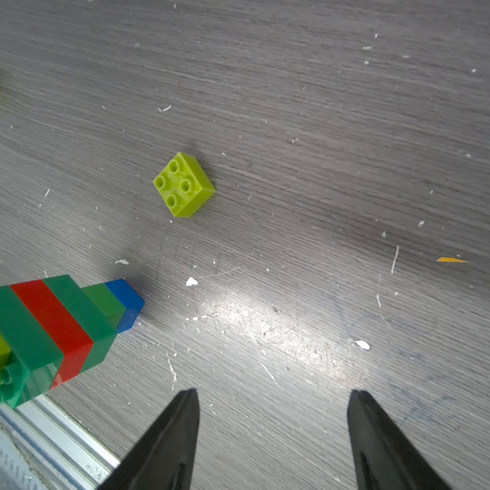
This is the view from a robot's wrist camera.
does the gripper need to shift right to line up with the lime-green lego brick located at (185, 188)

no

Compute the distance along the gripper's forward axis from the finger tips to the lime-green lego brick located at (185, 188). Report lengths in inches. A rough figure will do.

5 in forward.

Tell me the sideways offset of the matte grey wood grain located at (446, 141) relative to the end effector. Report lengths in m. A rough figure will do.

Just about 0.09 m right.

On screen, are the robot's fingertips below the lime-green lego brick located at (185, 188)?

Yes.

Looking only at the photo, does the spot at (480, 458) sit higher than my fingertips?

No.

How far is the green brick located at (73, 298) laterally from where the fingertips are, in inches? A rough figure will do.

6 in left to line up with the green brick located at (73, 298).

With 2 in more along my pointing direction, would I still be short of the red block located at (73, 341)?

yes

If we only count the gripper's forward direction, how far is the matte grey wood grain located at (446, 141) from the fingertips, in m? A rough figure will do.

0.10 m ahead.

